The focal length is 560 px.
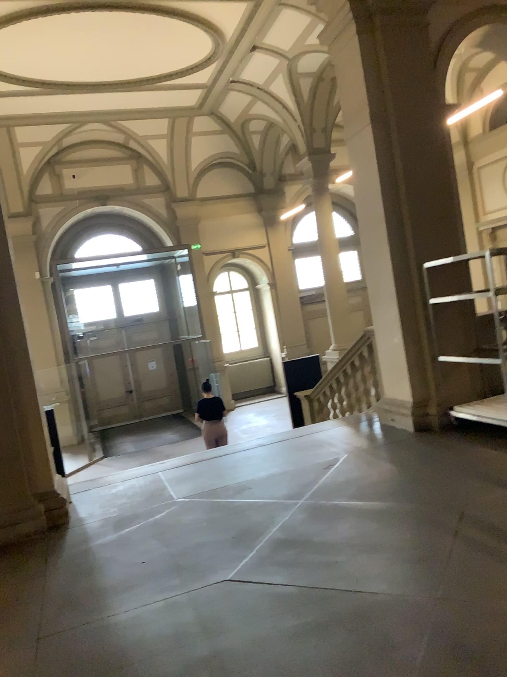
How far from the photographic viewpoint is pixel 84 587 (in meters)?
3.35

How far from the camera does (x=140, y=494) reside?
4.97 metres

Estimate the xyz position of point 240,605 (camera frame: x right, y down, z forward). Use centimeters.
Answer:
(-7, 136, 285)

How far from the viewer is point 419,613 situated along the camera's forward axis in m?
2.55

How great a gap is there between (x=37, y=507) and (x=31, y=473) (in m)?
0.27

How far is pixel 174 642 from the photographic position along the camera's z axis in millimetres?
2631

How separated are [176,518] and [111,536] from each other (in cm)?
49

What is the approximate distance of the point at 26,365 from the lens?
4645mm

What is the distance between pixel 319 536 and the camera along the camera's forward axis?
11.6 feet

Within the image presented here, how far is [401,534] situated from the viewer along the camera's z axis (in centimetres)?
337

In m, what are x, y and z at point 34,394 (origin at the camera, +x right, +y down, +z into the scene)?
(-1.85, 0.48, 4.72)

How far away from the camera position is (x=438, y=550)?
122 inches

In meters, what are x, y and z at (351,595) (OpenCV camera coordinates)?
(0.48, 1.28, 2.79)

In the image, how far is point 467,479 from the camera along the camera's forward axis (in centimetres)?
406
